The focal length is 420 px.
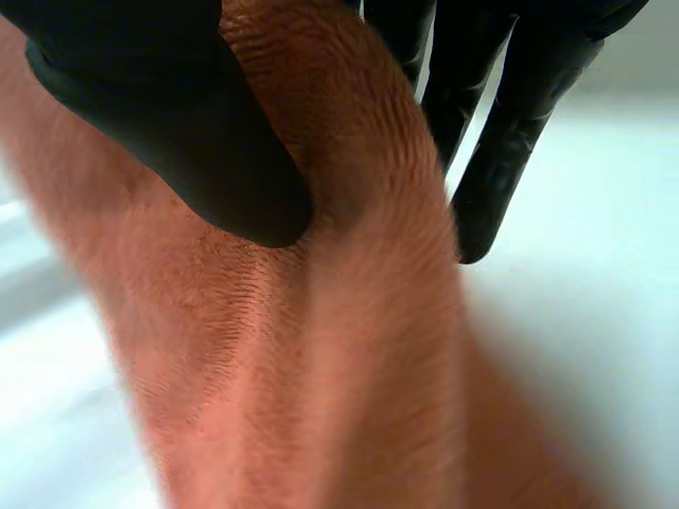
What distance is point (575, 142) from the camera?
18.34 inches

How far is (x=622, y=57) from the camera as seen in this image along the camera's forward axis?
53.0 centimetres

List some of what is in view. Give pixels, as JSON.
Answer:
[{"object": "towel", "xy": [319, 351]}]

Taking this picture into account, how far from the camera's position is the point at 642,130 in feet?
1.507

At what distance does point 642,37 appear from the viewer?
513 millimetres

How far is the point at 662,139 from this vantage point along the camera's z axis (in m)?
0.441

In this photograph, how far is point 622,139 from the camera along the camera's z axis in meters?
0.454

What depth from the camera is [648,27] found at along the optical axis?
50.4 cm
